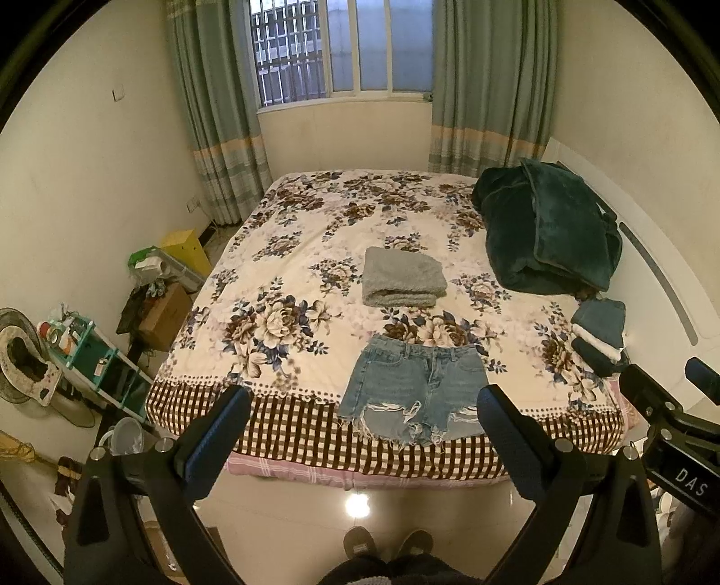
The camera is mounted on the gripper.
Input: Which has the larger depth value, the yellow box seen at [183, 246] or the dark green blanket seen at [551, 240]? Return JSON.
Output: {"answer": "yellow box"}
Input: Give your best guess for how wide the grey garment seen at [396, 277] is. [cm] Return JSON.
Output: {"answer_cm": 32.2}
